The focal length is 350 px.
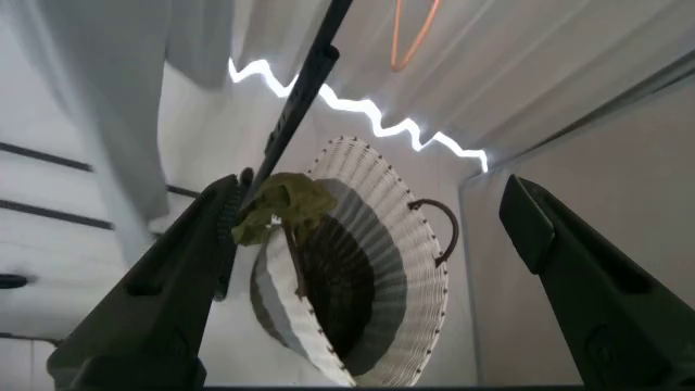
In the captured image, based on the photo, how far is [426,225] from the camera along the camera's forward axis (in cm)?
77.1

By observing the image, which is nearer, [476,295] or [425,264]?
[425,264]

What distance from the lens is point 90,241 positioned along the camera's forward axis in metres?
0.88

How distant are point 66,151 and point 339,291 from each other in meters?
0.86

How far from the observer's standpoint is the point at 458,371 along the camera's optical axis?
1189mm

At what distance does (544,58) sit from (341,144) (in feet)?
2.53

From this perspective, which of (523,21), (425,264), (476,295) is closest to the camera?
(425,264)

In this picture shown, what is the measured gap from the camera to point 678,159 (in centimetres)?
89.2

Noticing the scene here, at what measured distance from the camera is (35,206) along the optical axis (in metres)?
0.86

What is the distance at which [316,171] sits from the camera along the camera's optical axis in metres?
0.79

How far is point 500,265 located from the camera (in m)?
1.27

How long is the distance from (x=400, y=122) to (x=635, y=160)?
801 millimetres

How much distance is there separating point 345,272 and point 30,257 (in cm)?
80.6

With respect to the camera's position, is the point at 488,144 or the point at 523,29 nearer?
the point at 523,29

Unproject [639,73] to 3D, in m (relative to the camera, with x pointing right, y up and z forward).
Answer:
(0.905, 0.376, 1.080)

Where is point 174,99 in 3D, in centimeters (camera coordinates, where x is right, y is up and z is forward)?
(-55.3, 30.4, 111.6)

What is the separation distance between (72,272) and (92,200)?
0.19 m

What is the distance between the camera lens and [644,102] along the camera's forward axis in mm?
1014

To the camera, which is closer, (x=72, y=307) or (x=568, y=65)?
(x=72, y=307)

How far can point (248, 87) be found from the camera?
124.7 cm

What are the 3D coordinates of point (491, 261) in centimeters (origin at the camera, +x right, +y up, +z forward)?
(53.8, -24.9, 131.0)

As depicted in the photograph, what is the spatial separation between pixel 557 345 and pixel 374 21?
1123 millimetres

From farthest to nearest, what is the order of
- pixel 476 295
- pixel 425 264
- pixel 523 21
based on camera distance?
pixel 476 295 > pixel 523 21 > pixel 425 264
